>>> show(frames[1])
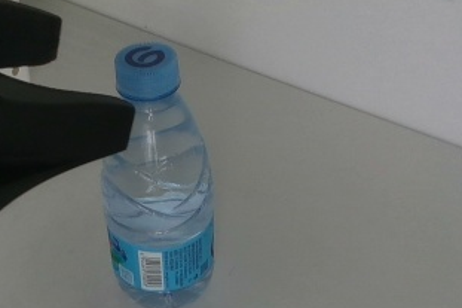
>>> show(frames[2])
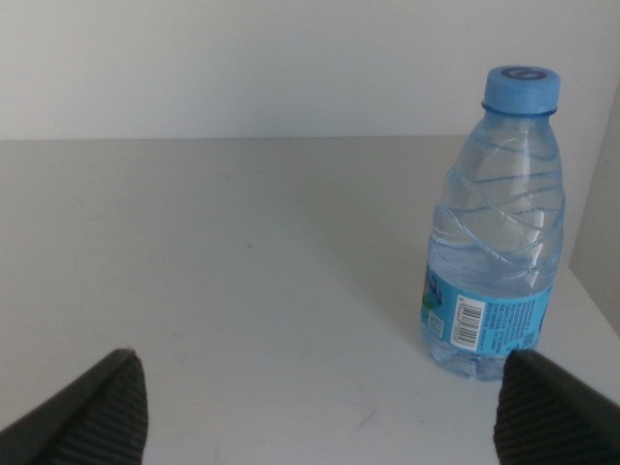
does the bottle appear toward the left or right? right
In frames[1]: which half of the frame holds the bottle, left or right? left
